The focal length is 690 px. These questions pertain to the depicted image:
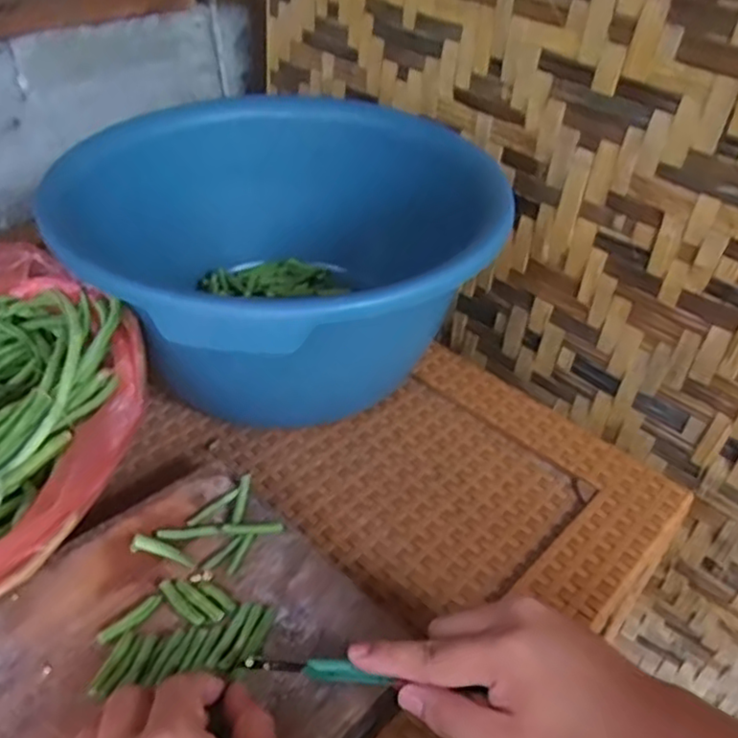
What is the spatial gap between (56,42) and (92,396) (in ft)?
1.887

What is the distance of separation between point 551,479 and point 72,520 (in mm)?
383

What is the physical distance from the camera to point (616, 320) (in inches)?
28.80

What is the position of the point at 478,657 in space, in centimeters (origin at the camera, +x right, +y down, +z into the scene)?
(5.7, 14.9, 35.8)

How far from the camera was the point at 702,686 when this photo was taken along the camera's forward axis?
94.1cm

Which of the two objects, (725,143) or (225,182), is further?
(225,182)

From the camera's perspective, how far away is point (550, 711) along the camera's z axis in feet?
1.112

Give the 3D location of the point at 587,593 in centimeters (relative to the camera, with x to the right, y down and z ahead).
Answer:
(16.0, 16.4, 50.7)

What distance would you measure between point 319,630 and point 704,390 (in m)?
0.466

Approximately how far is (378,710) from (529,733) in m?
0.104

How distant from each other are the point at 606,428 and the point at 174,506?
50.2 centimetres

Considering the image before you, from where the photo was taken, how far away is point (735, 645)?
2.717 ft

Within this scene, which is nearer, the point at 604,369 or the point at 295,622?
the point at 295,622

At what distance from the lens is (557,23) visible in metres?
0.644

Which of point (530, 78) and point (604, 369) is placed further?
point (604, 369)

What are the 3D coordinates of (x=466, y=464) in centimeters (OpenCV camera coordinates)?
(8.5, 8.4, 60.8)

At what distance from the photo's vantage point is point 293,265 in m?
0.816

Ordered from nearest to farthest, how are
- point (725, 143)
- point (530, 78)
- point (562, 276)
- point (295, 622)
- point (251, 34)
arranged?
point (295, 622) < point (725, 143) < point (530, 78) < point (562, 276) < point (251, 34)

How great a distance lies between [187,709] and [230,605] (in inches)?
4.40

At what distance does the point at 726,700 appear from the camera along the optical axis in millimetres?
923

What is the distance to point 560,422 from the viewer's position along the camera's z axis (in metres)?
0.648

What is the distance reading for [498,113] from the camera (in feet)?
2.398

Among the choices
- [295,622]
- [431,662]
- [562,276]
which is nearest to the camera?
[431,662]
